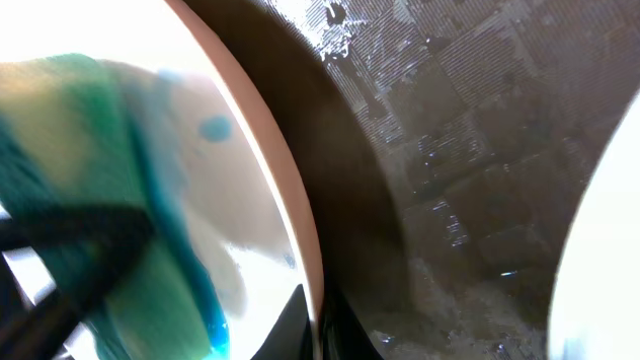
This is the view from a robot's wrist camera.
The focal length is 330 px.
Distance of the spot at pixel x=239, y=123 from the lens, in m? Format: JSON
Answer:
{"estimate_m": 0.085}
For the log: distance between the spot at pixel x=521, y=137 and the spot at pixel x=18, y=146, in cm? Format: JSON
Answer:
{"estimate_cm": 13.3}
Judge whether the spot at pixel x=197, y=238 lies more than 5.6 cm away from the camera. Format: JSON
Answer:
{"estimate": true}
